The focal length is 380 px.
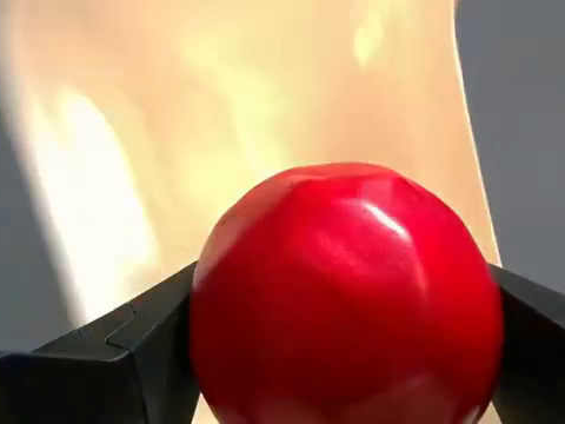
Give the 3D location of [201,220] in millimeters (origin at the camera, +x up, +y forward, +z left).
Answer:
(-4, 191, 39)

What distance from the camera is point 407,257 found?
63 mm

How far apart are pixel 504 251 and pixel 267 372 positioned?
6.50 inches

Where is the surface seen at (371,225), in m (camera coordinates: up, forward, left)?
(-0.002, 0.065, -0.015)

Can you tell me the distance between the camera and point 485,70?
0.586 ft

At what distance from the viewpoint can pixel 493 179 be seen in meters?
0.182

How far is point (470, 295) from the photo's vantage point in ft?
0.215

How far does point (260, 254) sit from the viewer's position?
6.8 centimetres

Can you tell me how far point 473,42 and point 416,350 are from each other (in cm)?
17.2

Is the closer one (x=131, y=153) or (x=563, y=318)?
(x=563, y=318)

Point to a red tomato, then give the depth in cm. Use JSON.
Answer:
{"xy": [345, 293], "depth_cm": 6.2}

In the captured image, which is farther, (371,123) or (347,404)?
(371,123)

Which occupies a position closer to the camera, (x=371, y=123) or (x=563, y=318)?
(x=563, y=318)

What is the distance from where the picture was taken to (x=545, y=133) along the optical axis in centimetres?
17.9

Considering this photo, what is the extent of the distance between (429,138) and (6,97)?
205 millimetres

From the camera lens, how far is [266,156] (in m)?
0.187

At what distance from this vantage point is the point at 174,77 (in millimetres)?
187
